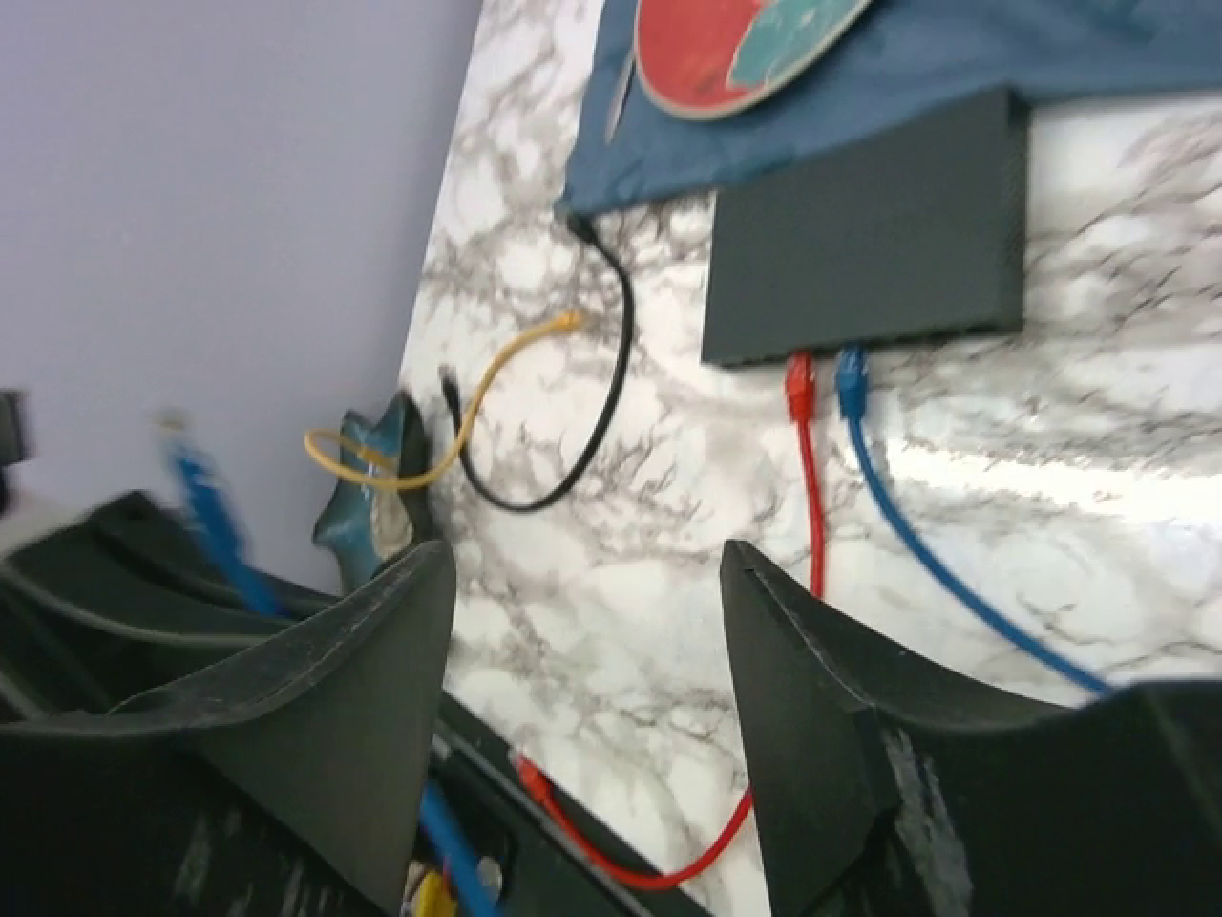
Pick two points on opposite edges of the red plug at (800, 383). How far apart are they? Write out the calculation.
Real span: about 3.5 cm
Edges: (800, 352), (800, 423)
Apparent span = 423 - 352 = 71 px
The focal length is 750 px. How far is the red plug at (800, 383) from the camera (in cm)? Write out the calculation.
Distance = focal length * real span / apparent span = 750 * 3.5 / 71 = 37.0 cm
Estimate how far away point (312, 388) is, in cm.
73.7
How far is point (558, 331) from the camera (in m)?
0.559
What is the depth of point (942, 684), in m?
0.077
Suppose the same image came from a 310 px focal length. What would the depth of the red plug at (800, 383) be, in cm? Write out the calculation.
Distance = focal length * real span / apparent span = 310 * 3.5 / 71 = 15.3 cm
